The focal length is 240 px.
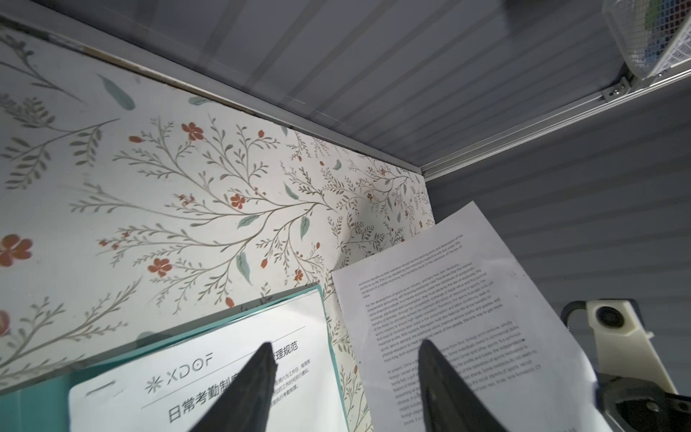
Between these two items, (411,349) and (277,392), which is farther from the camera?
(411,349)

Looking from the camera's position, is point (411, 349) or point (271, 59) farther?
point (271, 59)

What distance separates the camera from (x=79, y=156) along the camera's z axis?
0.18 metres

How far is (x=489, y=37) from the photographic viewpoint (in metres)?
0.32

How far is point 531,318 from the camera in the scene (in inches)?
9.23

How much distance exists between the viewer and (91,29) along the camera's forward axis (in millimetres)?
213

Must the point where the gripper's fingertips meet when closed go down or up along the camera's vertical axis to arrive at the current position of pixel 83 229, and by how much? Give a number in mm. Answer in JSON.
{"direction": "up", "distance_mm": 43}

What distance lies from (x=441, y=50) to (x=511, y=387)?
1.225 feet

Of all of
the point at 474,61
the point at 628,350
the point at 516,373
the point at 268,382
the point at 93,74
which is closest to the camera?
the point at 268,382

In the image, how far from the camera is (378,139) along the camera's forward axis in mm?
541

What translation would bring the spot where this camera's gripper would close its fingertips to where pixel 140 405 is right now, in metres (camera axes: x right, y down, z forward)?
(-0.141, 0.071, 0.073)

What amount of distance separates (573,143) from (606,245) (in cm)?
22.4

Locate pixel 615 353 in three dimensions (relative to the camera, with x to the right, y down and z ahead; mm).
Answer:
(287, 136, 257)

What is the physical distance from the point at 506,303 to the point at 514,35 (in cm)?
32.7

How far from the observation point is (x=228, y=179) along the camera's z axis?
25.9 cm

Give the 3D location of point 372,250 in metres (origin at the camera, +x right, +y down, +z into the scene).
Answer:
(0.047, 0.056, 0.426)

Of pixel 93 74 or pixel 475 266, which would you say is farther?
pixel 475 266

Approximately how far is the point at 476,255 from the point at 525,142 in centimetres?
51.9

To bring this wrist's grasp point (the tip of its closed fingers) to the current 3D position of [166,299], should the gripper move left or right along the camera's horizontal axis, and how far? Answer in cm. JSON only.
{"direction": "left", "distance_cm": 14.3}

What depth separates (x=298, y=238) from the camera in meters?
0.31

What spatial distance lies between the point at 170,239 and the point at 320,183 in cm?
20.7

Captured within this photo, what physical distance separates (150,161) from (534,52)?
517mm

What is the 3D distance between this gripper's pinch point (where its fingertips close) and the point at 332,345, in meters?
0.24

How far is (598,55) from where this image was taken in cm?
40.3

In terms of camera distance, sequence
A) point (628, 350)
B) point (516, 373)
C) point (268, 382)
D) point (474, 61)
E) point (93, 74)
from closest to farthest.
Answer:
point (268, 382) → point (93, 74) → point (516, 373) → point (628, 350) → point (474, 61)

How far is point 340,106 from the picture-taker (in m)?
0.40

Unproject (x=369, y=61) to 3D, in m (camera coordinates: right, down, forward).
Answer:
(0.031, -0.193, 0.322)
